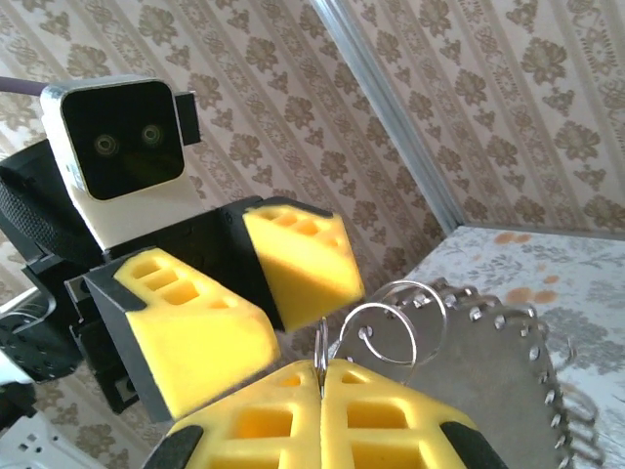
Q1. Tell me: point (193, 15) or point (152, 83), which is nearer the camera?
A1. Point (152, 83)

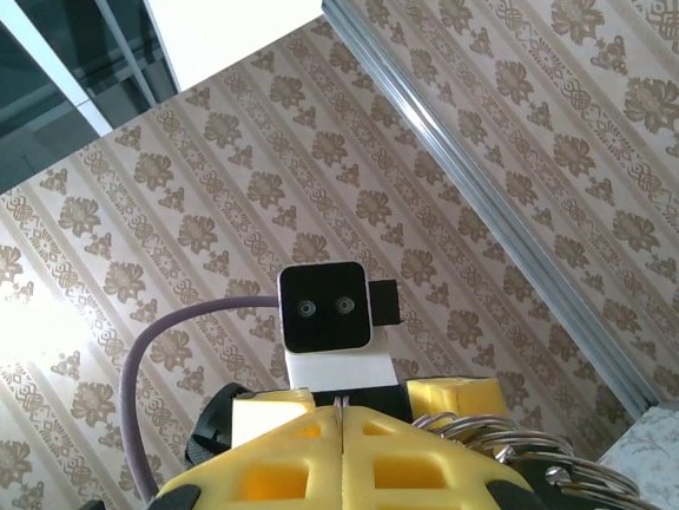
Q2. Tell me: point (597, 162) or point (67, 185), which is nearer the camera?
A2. Point (597, 162)

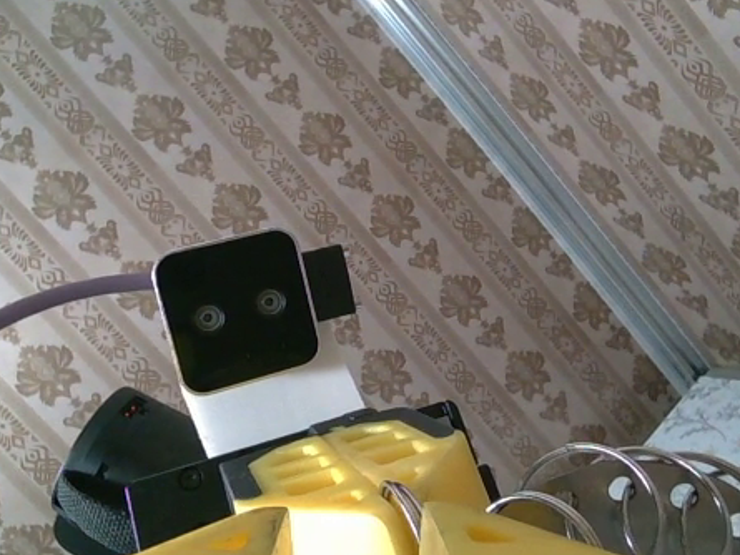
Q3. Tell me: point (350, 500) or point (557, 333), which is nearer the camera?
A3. Point (350, 500)

